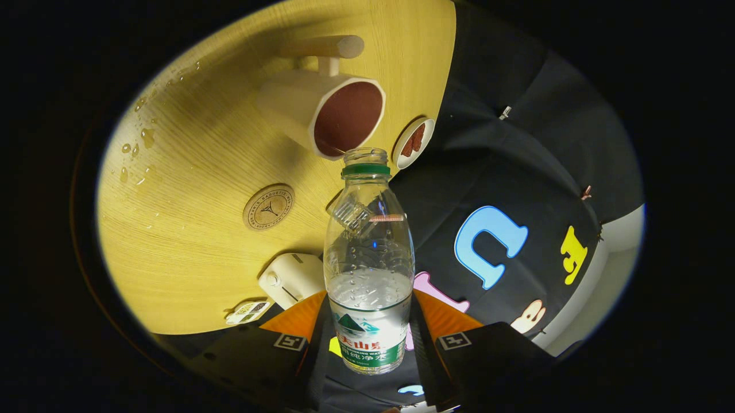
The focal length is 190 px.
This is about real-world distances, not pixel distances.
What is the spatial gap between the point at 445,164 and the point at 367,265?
71.3cm

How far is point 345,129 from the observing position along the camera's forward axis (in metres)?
0.159

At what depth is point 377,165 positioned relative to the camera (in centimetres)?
10.6

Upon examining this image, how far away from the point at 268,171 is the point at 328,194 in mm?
166

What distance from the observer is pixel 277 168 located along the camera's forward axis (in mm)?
220

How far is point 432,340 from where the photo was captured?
68 mm

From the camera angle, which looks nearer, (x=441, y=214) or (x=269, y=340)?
(x=269, y=340)

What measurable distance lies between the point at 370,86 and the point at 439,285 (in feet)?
2.209

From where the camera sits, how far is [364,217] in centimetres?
10.1

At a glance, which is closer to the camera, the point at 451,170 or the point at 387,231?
the point at 387,231

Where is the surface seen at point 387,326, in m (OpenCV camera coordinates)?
(0.009, 0.079, 0.096)

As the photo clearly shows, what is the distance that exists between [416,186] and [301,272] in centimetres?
52.6

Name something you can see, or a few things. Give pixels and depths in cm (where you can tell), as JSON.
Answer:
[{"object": "table", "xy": [189, 247]}, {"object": "bottle", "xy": [370, 270], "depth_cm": 9.8}, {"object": "cup", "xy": [344, 115], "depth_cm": 15.7}]

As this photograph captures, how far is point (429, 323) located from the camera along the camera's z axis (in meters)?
0.084

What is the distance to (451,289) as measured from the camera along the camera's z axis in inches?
23.14

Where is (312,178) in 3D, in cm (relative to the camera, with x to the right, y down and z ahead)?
(-9.9, -6.7, 29.5)

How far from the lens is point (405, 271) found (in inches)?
4.10

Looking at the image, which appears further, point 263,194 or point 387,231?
point 263,194
